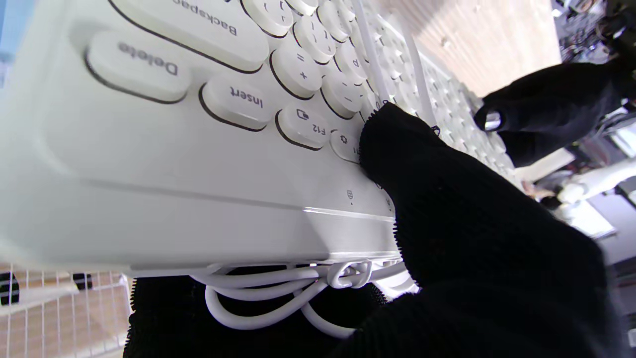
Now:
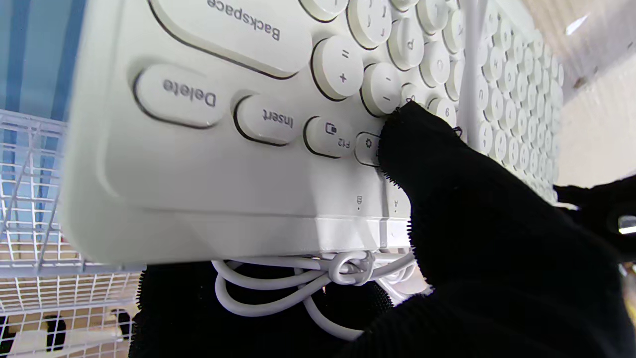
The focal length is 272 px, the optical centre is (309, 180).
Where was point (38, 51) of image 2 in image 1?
out of view
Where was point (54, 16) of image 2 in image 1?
out of view
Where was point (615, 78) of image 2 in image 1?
[475, 37]
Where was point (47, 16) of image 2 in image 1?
out of view
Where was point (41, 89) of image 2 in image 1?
out of view
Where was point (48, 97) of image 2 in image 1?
out of view
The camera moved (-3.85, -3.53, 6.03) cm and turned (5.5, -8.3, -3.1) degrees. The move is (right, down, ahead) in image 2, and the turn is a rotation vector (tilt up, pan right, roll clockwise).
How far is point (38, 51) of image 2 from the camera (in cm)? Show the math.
In image 1: out of view, so can't triangulate
Estimated depth: about 12.0 cm
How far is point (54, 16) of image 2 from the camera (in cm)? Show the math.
In image 1: out of view, so can't triangulate
Estimated depth: about 11.2 cm
